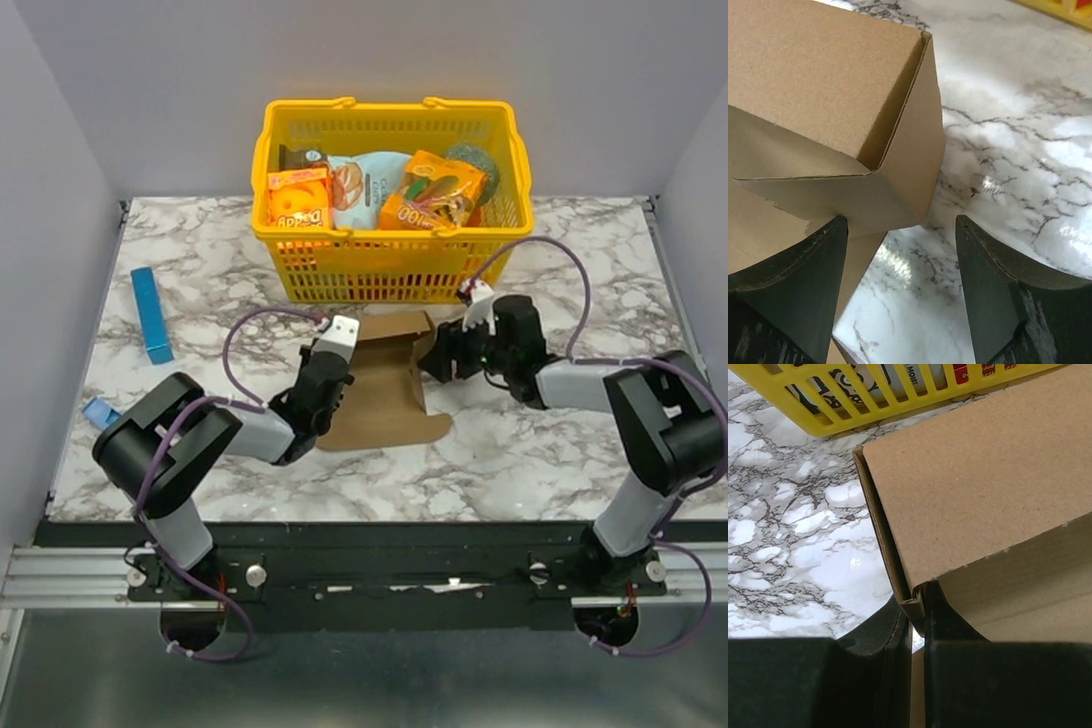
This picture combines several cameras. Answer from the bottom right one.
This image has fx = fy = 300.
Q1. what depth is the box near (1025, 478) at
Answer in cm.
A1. 9.2cm

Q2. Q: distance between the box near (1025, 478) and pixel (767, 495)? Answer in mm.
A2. 215mm

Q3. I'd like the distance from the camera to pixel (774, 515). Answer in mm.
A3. 237mm

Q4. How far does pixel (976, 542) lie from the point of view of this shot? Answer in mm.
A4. 88mm

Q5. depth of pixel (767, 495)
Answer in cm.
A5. 24.6cm

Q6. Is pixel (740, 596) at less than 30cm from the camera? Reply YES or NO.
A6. YES

